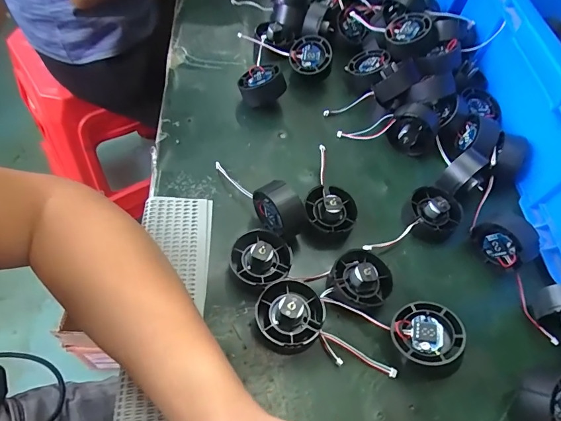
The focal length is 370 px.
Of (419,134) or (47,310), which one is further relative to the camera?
(47,310)

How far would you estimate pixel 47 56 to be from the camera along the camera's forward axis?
2.343ft

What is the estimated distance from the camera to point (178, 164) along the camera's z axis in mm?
390

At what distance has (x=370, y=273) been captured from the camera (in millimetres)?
312

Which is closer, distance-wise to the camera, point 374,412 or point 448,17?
point 374,412

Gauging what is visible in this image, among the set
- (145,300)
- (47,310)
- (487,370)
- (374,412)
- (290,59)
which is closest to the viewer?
(145,300)

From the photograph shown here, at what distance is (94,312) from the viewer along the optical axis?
0.258 m

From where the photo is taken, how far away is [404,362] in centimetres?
29.9

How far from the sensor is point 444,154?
44.1 centimetres

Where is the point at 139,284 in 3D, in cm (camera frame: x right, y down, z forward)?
(-9.5, 5.0, 25.2)

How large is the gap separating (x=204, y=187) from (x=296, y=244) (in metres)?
0.111

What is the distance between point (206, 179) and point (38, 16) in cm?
50.3

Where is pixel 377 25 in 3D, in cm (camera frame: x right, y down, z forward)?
(12.4, -23.7, 48.0)

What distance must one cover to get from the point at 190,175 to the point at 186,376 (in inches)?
8.50

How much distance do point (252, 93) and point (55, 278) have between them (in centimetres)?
27.6

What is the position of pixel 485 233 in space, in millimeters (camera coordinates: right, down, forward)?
(196, 22, 357)

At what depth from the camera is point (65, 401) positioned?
41.9 cm

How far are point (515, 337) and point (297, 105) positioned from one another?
1.039 ft

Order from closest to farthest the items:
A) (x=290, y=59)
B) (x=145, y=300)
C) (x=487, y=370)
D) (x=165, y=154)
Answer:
(x=145, y=300) < (x=487, y=370) < (x=165, y=154) < (x=290, y=59)

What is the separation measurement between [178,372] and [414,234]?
0.257m

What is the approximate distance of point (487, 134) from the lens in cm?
40.1

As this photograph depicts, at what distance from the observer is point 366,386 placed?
290 mm

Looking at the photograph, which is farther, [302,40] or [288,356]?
[302,40]
